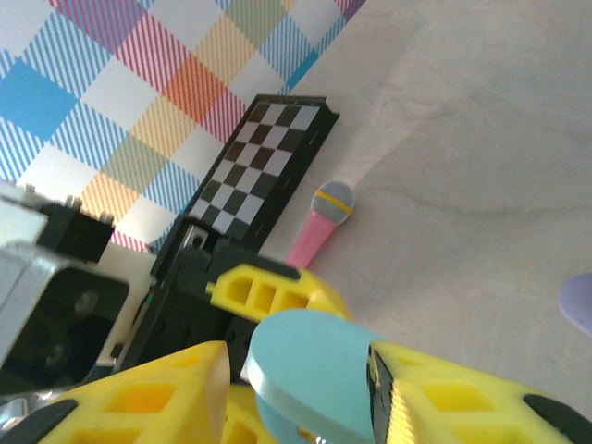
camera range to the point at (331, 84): 0.609m.
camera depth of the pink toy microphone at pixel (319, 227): 0.441m.
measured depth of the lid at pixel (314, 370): 0.099m.
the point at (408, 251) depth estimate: 0.391m.
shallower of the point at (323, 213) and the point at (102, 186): The point at (323, 213).
